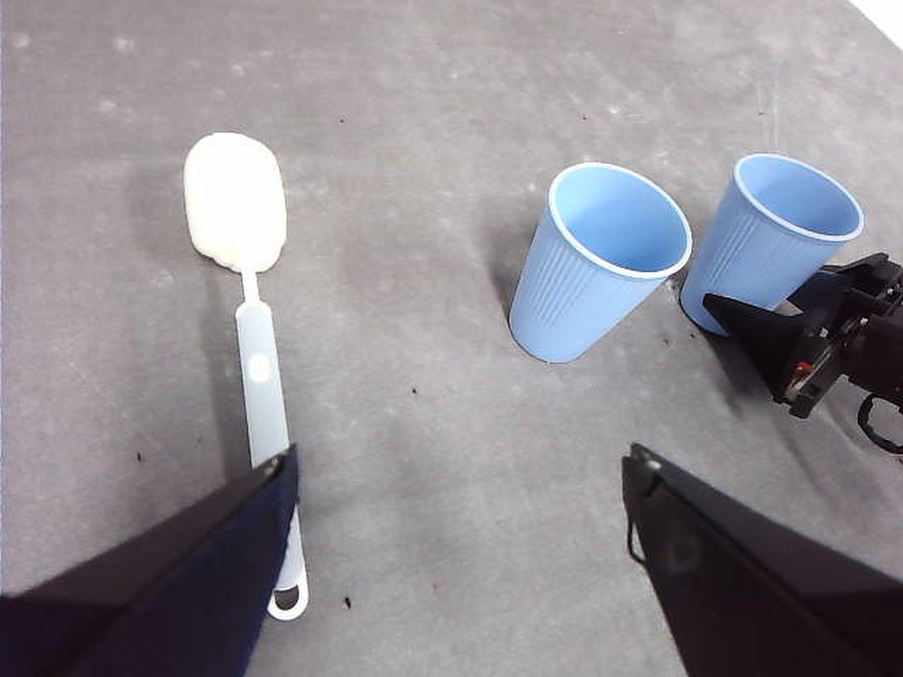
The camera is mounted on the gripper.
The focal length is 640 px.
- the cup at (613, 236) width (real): 72mm.
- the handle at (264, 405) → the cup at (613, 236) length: 228mm.
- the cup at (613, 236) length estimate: 119mm.
